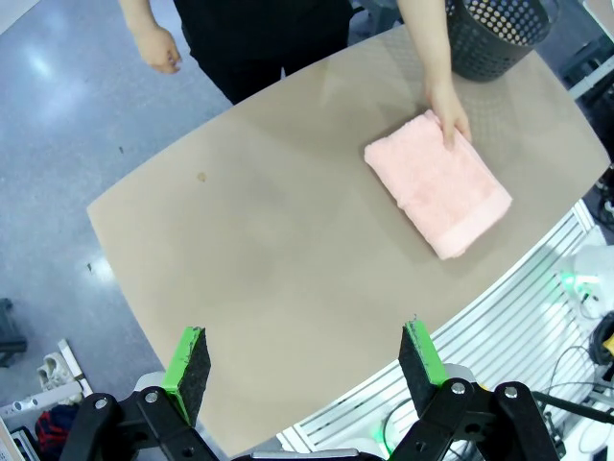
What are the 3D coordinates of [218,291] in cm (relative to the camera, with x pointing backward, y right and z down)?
(-62.6, -16.3, 10.2)

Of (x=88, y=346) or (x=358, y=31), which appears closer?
(x=88, y=346)

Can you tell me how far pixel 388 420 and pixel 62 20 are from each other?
304.2cm

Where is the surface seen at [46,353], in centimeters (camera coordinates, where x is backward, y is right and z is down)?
(-142.6, -139.7, 63.2)

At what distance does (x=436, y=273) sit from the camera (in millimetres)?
636

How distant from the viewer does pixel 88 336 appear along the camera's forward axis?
1459mm

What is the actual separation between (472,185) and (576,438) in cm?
85.1

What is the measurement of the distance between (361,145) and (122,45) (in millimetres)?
1902

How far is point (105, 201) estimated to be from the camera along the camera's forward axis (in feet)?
2.13

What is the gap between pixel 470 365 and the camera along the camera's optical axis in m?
0.75

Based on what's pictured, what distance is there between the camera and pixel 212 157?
667 millimetres

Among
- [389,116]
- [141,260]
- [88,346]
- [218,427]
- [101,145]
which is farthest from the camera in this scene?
[101,145]

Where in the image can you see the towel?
(436, 187)

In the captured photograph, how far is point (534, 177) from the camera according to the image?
67.3cm

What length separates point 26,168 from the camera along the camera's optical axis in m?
1.58

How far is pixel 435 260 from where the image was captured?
640mm

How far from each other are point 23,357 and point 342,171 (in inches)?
78.55

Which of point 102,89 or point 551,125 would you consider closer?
point 551,125
